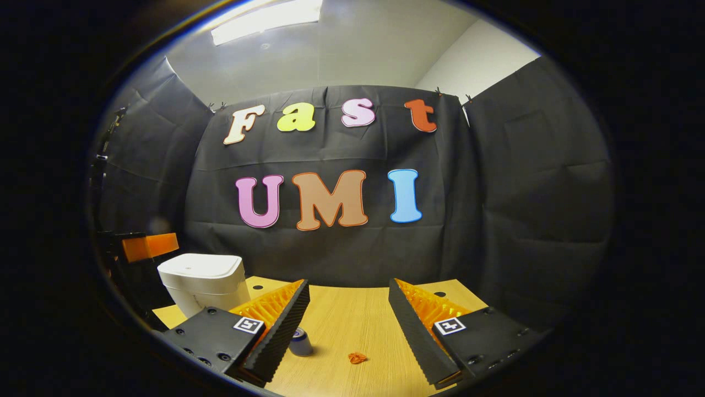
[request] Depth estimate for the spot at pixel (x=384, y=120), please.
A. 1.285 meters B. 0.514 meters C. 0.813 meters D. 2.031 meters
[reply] C
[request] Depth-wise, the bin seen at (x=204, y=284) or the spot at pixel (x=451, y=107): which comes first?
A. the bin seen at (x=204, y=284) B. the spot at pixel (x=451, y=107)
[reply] A
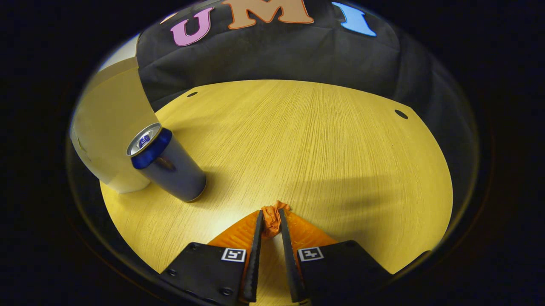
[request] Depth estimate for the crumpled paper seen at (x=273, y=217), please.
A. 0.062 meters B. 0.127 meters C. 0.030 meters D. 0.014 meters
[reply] B
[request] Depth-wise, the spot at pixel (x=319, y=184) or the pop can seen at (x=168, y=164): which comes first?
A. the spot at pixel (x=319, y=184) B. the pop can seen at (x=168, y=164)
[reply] B
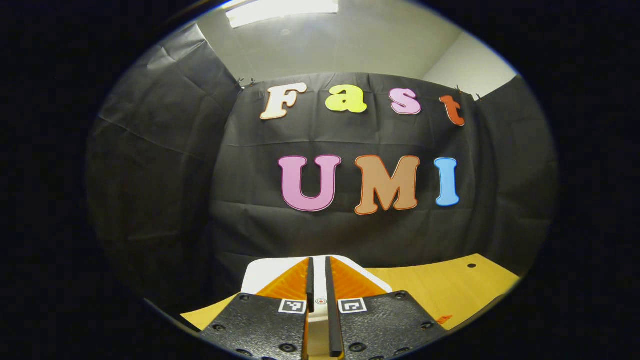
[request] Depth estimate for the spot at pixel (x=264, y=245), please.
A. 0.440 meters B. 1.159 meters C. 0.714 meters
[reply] C
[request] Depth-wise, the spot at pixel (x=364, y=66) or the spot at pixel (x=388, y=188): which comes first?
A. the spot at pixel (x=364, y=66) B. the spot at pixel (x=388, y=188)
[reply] B
